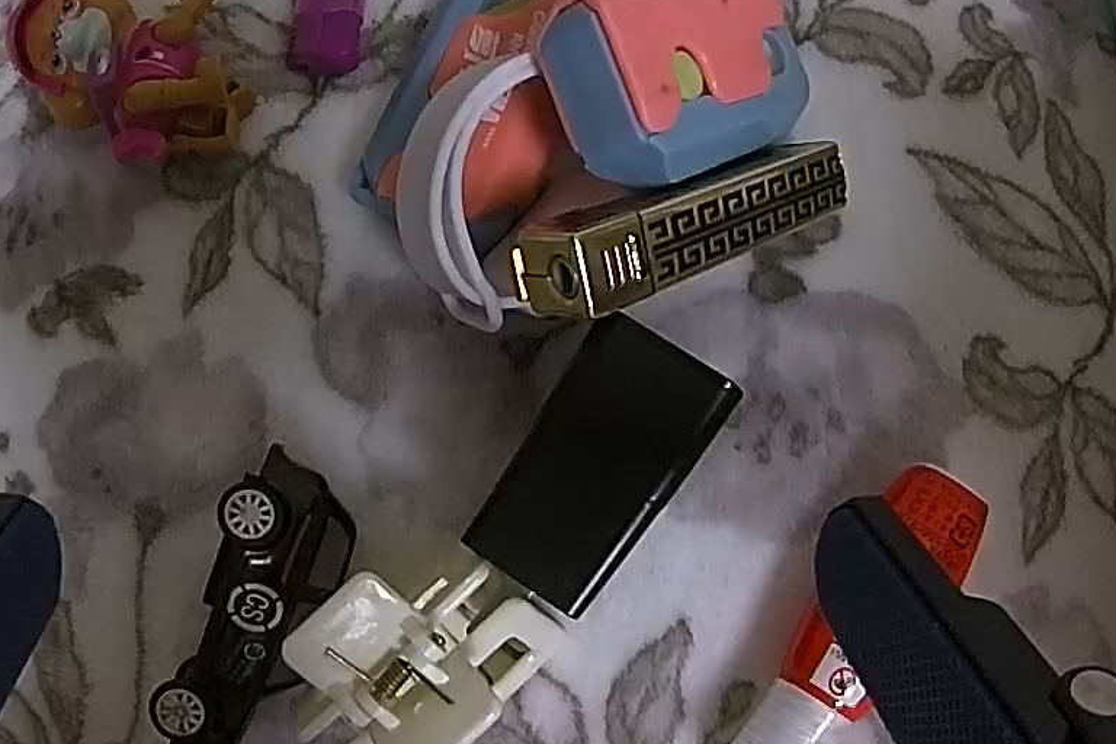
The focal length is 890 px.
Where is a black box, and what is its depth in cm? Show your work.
Pixel: (605, 464)
Endpoints: (515, 582), (677, 346)
Apparent size = sqrt((677 - 515)**2 + (582 - 346)**2) = 286 px
True size ~ 5.0 cm
Depth = focal length * true size / apparent size = 890 * 5.0 / 286 = 15.6 cm
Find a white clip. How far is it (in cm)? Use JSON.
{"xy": [409, 682], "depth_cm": 13.8}
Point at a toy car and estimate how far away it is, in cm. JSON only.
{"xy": [249, 595], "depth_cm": 16.0}
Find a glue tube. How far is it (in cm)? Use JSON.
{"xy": [811, 695], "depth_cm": 14.6}
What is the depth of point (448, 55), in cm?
20.7
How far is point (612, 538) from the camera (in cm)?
14.5
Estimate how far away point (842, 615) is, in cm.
9.8
